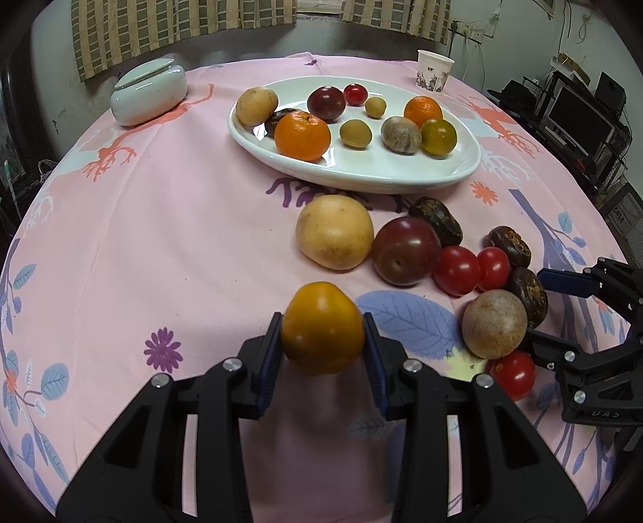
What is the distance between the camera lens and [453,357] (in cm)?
11.9

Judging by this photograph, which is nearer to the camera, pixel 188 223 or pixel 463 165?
pixel 188 223

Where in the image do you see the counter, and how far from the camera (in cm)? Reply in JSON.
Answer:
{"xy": [180, 249], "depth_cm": 14.7}

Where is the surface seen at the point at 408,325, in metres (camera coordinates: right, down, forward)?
(0.049, 0.040, 0.130)

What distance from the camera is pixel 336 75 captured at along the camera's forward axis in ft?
1.161

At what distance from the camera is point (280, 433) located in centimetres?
9.4

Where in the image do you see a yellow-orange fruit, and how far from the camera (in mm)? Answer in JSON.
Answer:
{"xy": [322, 327], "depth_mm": 94}

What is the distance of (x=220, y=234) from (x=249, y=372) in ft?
0.346

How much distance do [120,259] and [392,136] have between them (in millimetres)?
245

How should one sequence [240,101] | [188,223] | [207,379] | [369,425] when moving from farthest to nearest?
1. [240,101]
2. [188,223]
3. [369,425]
4. [207,379]

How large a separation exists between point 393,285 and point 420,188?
0.224 feet

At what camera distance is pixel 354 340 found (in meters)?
0.098

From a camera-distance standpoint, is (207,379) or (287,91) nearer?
(207,379)

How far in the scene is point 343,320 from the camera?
0.097 meters

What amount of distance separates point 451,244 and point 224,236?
0.491 feet

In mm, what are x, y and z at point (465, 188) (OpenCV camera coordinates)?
(141, -65, 204)

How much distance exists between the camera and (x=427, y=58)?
0.998ft

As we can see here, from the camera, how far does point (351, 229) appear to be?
0.428 feet

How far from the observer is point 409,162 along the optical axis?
207 millimetres

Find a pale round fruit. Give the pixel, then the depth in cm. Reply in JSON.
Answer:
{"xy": [334, 232], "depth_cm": 12.9}

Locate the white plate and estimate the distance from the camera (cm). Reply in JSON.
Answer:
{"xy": [374, 177], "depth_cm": 14.1}
